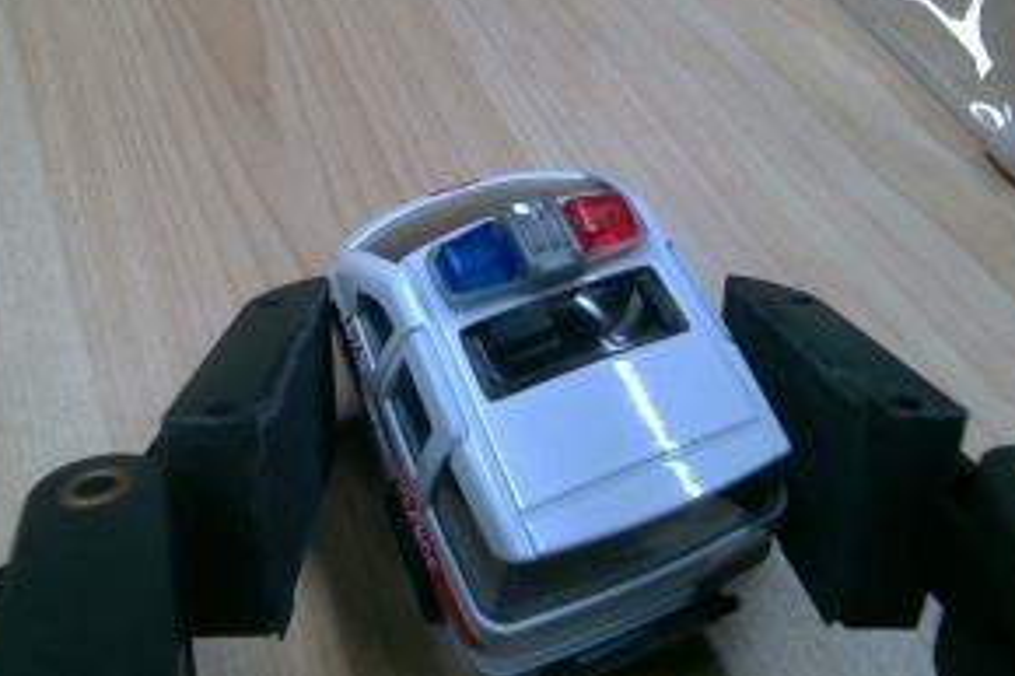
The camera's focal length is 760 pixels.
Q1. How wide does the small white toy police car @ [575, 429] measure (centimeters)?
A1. 3.8 cm, roughly.

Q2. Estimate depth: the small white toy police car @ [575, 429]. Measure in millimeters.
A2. Around 69 mm.

